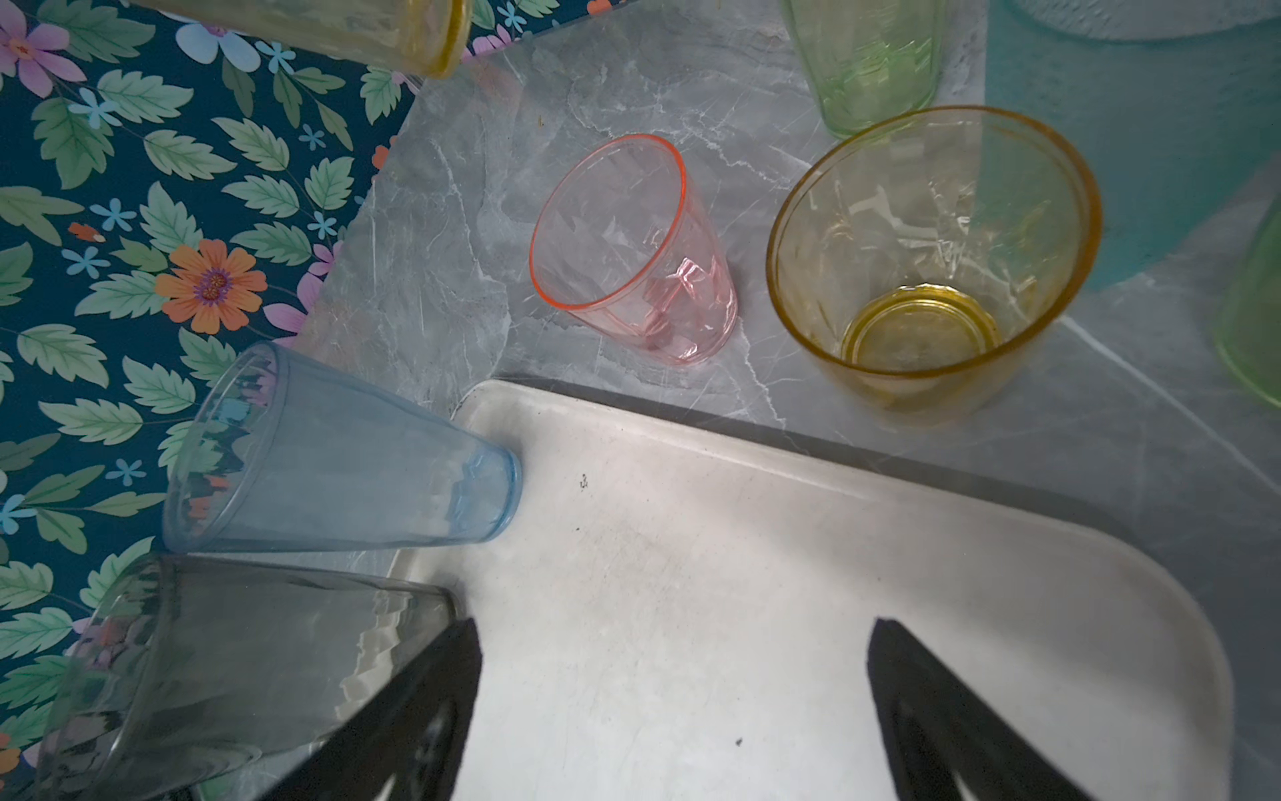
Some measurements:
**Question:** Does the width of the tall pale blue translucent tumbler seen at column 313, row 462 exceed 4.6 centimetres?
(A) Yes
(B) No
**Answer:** (A)

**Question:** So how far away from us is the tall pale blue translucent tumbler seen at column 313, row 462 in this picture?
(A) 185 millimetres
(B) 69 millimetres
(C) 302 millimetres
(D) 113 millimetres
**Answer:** (A)

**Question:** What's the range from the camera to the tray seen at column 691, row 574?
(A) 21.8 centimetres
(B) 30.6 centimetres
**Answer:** (A)

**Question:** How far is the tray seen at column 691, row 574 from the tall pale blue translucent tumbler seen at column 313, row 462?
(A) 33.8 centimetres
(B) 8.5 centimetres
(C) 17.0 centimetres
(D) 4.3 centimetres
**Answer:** (C)

